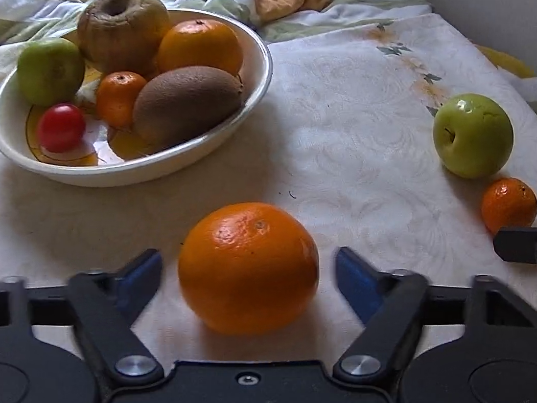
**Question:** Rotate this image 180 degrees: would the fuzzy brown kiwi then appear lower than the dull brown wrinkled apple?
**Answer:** no

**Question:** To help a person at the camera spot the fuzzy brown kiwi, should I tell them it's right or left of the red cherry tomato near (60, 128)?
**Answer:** right

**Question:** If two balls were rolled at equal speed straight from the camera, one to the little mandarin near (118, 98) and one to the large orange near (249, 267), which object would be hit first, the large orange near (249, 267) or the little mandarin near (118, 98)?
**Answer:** the large orange

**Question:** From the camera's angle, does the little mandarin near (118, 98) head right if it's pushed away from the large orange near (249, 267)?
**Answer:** no

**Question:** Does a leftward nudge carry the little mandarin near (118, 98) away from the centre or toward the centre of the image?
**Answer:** away from the centre

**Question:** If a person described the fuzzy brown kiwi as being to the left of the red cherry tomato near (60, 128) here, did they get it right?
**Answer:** no

